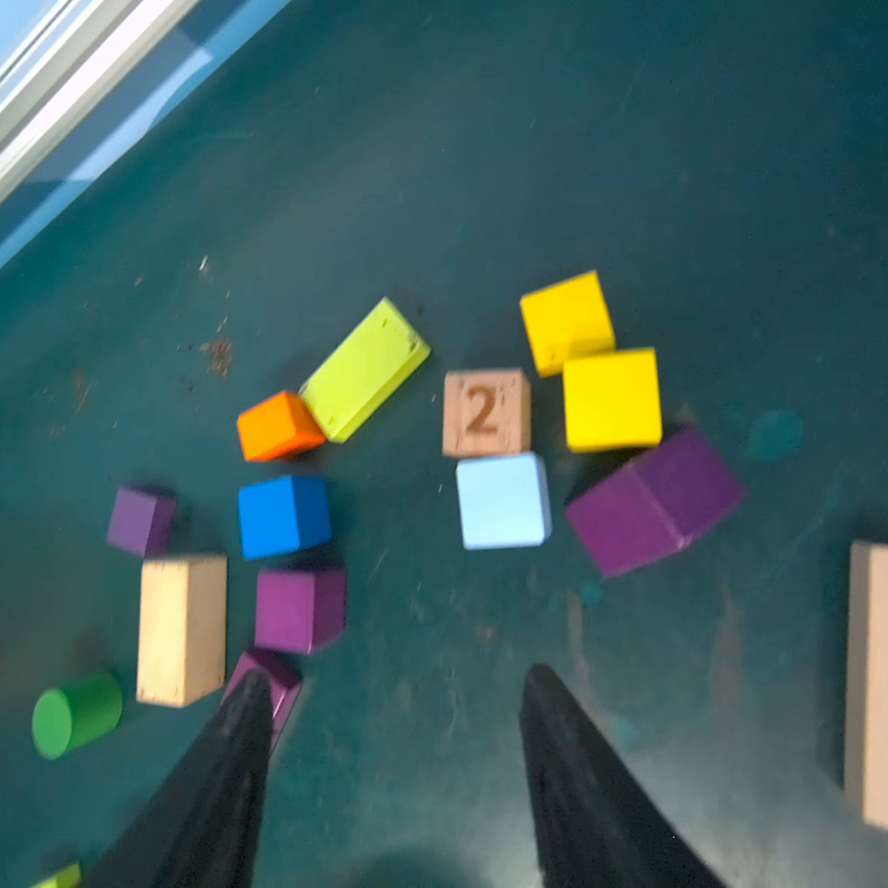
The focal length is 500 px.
Horizontal alignment with the wooden cube at <483, 412> requires moving which way, left or right?
[A] right
[B] left
Answer: A
Quick one: lateral offset from the jaws to the pale blue cube at <502, 501>?
[A] left 1.6 inches
[B] right 1.6 inches
Answer: B
Determine how far the end effector tips are from the purple oblong brick.
[A] 2.2 inches
[B] 4.6 inches
[C] 9.7 inches
Answer: B
Going 6 inches along the direction the fingers point: short of the pale blue cube at <502, 501> still?
[A] Yes
[B] No
Answer: B
Estimate depth: the wooden cube at <483, 412>.
[A] 3.5 inches
[B] 7.5 inches
[C] 5.2 inches
[D] 2.4 inches
Answer: B
